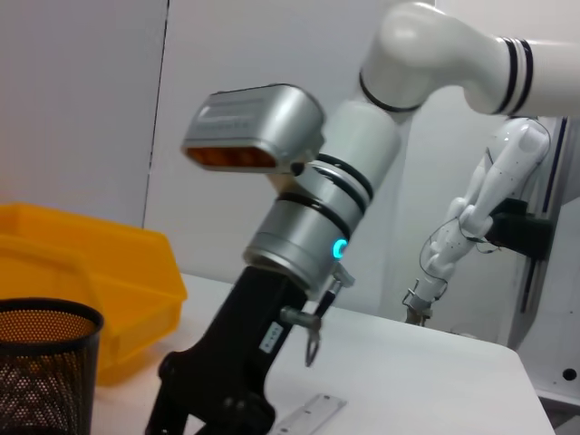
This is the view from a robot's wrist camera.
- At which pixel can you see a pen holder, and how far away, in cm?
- column 40, row 362, 32.1 centimeters
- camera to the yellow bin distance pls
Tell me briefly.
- Close to 46.0 centimeters.
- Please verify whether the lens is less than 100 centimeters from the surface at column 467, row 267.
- no
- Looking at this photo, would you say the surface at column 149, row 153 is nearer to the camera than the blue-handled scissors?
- I can't find the blue-handled scissors in this picture.
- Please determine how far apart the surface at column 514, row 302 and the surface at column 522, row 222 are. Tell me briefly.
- About 33.5 centimeters, straight-line.
